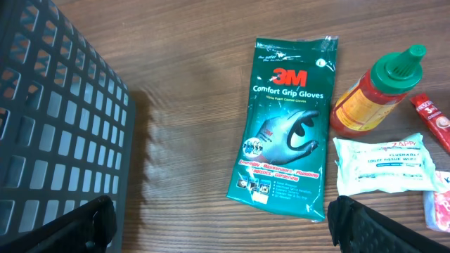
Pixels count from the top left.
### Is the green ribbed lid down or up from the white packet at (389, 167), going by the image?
up

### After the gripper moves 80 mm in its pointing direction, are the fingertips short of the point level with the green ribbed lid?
Yep.

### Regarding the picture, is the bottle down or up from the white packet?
up

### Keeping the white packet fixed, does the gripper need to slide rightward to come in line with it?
Yep.

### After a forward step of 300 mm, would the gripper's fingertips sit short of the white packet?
Nope.

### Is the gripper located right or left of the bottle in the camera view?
left

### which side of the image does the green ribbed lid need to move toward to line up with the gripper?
left

